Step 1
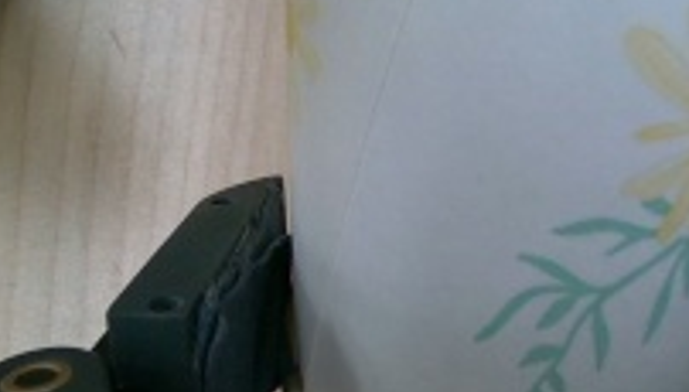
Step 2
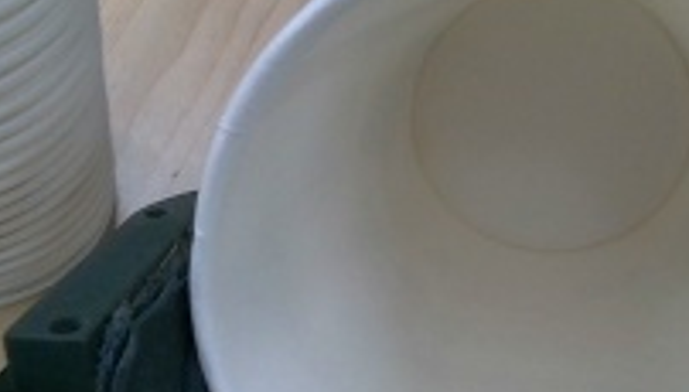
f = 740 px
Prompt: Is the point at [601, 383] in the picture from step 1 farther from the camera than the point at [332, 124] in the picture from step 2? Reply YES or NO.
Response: NO

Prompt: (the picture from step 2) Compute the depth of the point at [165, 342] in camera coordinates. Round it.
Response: roughly 3 inches

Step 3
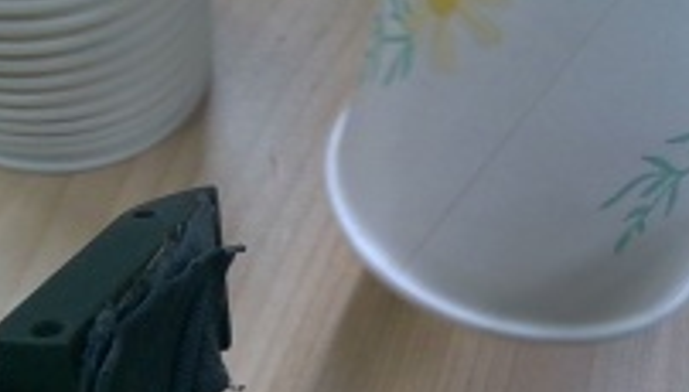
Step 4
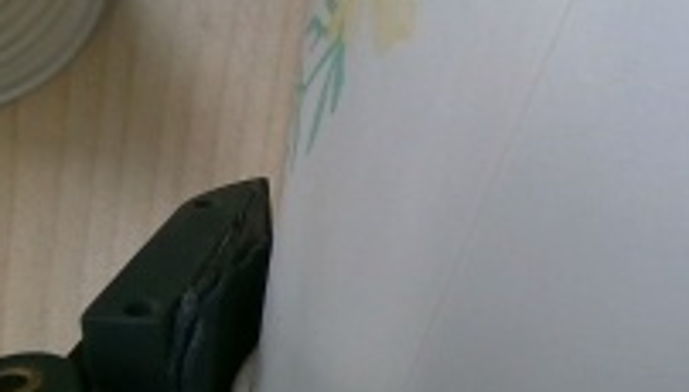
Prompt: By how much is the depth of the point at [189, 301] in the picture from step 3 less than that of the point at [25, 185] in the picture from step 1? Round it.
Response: 3 inches

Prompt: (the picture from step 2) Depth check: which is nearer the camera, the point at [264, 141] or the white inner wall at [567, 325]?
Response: the point at [264, 141]

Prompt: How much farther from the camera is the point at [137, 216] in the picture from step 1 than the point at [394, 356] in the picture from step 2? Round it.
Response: 2 inches

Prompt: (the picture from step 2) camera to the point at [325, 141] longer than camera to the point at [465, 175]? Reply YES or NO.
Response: NO

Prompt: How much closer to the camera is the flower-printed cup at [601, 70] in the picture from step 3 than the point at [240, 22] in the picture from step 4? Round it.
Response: 4 inches

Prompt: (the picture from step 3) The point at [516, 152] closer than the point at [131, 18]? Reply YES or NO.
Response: YES

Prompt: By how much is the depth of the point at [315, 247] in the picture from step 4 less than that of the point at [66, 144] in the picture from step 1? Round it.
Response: 4 inches

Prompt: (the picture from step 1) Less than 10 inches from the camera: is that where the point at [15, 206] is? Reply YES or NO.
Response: YES

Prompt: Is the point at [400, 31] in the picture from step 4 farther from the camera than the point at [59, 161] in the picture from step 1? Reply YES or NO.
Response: NO

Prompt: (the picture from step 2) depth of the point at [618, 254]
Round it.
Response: roughly 5 inches

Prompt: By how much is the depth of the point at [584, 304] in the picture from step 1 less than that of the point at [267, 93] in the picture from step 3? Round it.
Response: 6 inches

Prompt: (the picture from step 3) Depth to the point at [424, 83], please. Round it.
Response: roughly 4 inches

